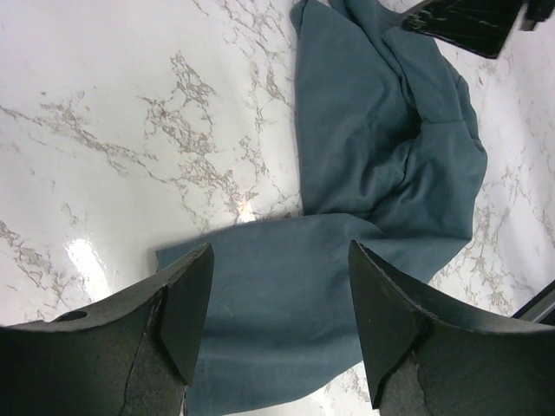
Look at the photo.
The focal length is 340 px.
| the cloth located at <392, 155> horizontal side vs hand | Right |
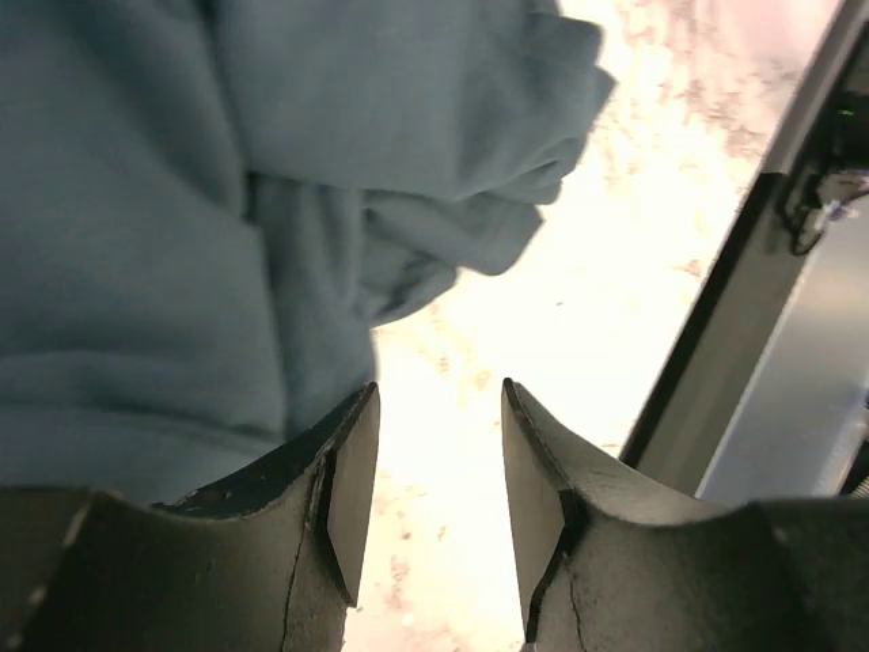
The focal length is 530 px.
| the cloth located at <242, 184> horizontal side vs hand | Left |
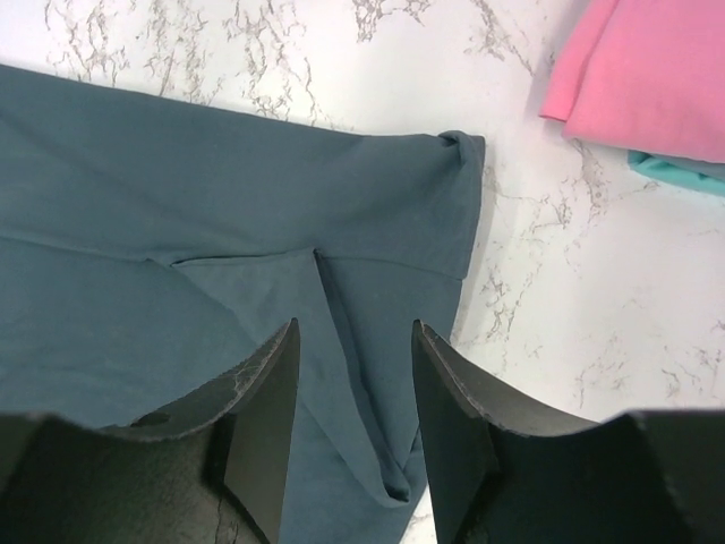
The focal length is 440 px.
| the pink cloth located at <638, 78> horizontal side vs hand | Right |
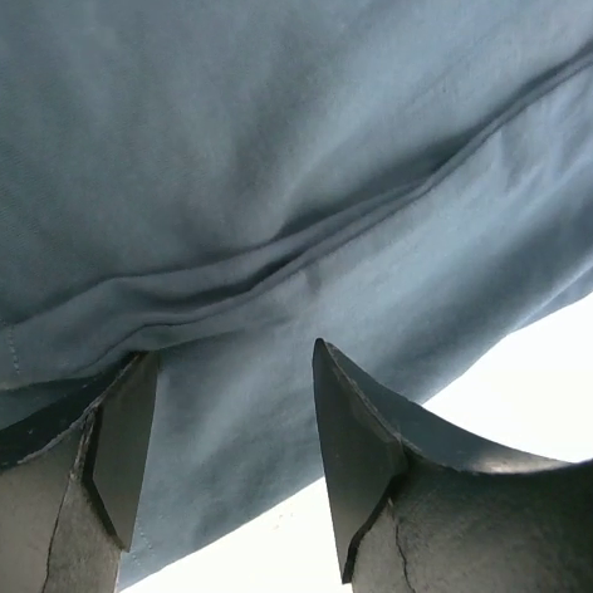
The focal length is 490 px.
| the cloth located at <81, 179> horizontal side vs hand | Left |
